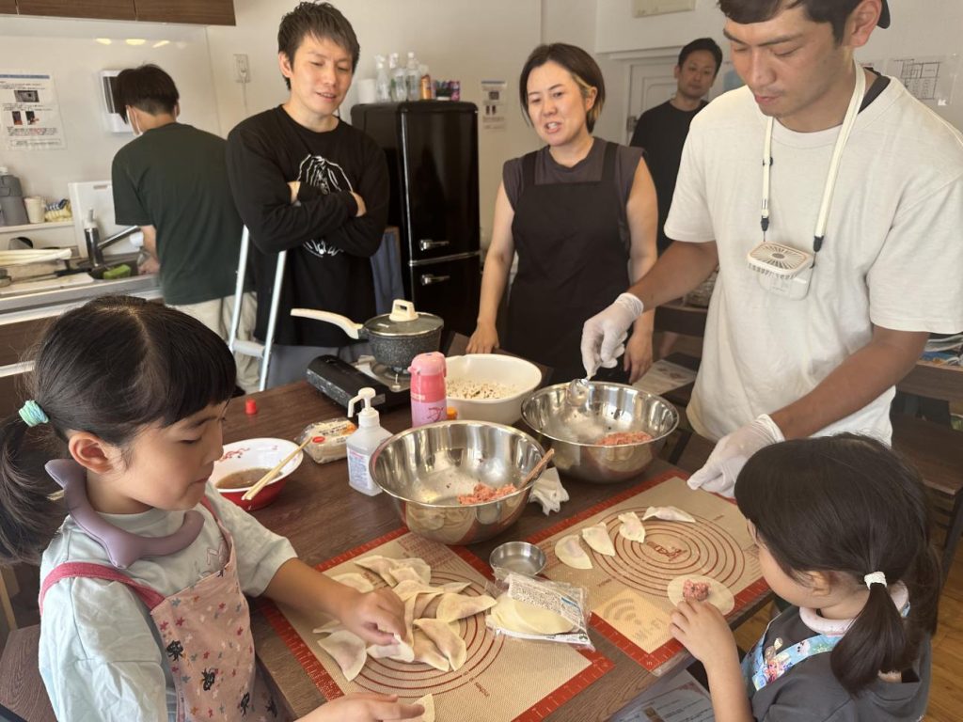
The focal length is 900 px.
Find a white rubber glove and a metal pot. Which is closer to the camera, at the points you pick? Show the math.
White rubber glove: at (734, 455), depth ≈ 141.8 cm
Metal pot: at (389, 332), depth ≈ 182.3 cm
Compare the depths: 141.8 < 182.3
Closer: white rubber glove
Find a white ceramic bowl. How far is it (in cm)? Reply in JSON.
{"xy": [497, 375], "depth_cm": 193.7}
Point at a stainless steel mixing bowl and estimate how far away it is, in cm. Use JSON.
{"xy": [453, 475], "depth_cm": 158.3}
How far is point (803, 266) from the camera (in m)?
1.547
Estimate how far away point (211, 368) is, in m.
1.162
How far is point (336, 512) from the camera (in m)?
1.504
